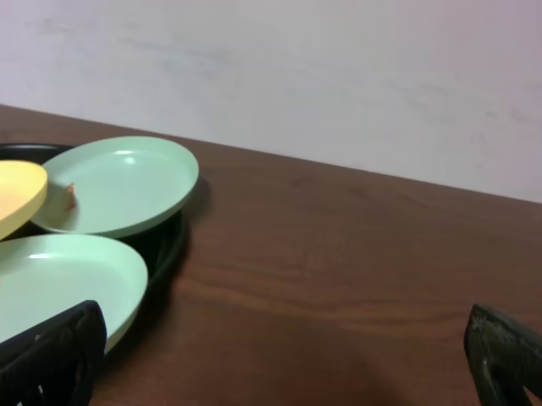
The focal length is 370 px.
Measure how far the spot at pixel <295, 97> and the spot at pixel <499, 231> are from each other.
Options: 28.2 inches | 13.4 inches
13.4 inches
Is the spot at pixel <295, 97> at a shallower depth than the spot at pixel <499, 231>?
Options: Yes | No
No
I want to know how far the spot at pixel <124, 302> is from the spot at pixel <282, 281>.
Options: 5.5 inches | 3.5 inches
5.5 inches
Which of the spot at pixel <402, 255> or the spot at pixel <124, 302> is the shorter distance from the camera?
Options: the spot at pixel <124, 302> | the spot at pixel <402, 255>
the spot at pixel <124, 302>
Depth to the spot at pixel <463, 190>, please.
Options: 16.0 inches | 11.4 inches | 22.4 inches
22.4 inches
Looking at this photo, what's the depth of the spot at pixel <282, 281>?
Options: 46.0 inches | 13.8 inches | 84.0 inches | 25.2 inches
13.8 inches
